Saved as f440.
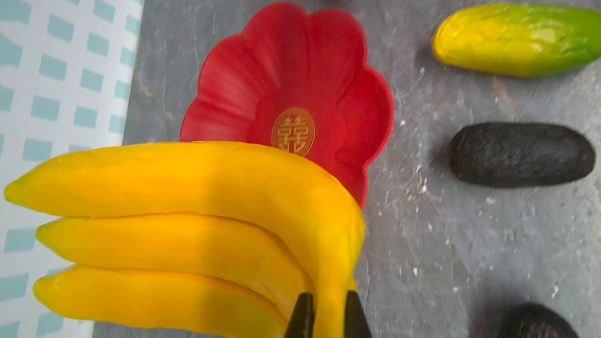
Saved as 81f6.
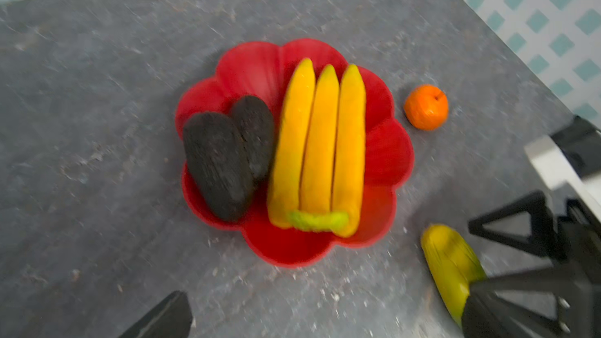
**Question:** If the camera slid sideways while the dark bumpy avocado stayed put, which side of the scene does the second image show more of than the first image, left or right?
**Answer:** right

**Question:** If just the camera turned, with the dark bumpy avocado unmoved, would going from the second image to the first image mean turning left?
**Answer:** yes

